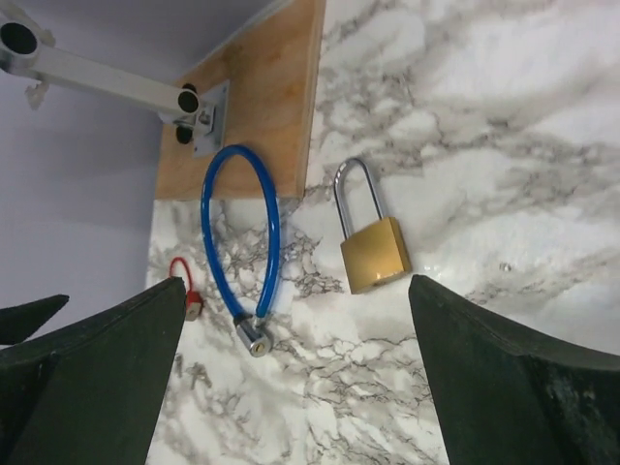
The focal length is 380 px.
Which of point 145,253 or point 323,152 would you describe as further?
point 145,253

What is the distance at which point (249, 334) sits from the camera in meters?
0.41

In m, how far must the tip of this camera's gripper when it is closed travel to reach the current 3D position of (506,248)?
0.15

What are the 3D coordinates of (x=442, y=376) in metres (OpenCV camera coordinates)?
(0.039, 0.042, 0.112)

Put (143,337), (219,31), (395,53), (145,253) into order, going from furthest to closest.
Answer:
1. (145,253)
2. (219,31)
3. (395,53)
4. (143,337)

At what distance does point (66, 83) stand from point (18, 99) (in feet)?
1.21

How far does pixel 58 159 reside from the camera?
0.70 m

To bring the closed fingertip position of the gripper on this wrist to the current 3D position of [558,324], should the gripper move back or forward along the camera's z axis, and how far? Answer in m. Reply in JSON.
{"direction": "forward", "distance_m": 0.060}

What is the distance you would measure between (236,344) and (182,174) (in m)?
0.30

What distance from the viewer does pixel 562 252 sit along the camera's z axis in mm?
211

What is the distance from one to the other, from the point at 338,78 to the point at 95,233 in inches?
23.88

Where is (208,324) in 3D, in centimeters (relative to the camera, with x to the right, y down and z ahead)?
(-14.5, 12.5, 53.2)

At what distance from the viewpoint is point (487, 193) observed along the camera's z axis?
0.25 metres

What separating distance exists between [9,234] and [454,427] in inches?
31.40

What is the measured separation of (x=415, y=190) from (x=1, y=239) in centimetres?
71.8

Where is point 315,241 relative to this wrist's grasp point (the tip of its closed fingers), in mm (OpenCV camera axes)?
(9, -13, 224)

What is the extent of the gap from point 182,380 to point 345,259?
1.311 ft

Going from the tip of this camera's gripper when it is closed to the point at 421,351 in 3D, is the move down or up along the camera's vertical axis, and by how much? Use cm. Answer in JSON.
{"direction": "down", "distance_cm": 2.1}

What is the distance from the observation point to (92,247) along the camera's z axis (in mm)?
740

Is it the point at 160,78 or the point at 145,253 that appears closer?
the point at 160,78

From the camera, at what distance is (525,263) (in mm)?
225

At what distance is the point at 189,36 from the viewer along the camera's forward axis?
57.7cm

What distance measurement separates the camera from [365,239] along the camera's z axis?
0.30 m

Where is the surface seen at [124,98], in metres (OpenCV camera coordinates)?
(-0.221, -0.160, 0.444)

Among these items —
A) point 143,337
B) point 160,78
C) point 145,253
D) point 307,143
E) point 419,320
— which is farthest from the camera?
point 145,253

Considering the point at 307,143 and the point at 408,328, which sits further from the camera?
the point at 307,143

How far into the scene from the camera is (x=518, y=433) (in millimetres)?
72
